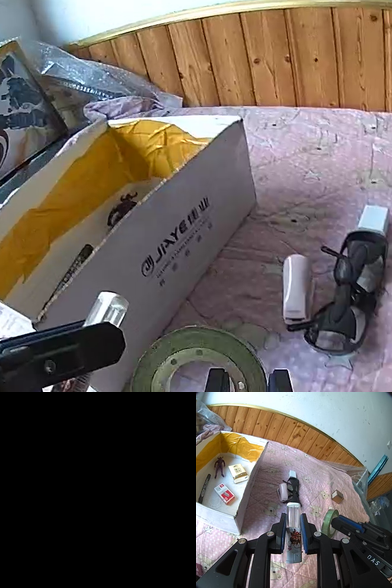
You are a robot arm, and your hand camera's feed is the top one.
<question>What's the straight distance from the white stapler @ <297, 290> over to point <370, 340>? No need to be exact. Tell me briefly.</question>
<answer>Around 3 inches.</answer>
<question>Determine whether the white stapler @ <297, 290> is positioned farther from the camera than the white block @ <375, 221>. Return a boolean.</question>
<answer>False</answer>
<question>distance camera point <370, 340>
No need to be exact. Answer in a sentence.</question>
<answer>I'd say 10 inches.</answer>
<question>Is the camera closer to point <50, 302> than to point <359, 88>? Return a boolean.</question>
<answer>True</answer>
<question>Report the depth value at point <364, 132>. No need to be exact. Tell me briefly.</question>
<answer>Somewhere near 22 inches.</answer>
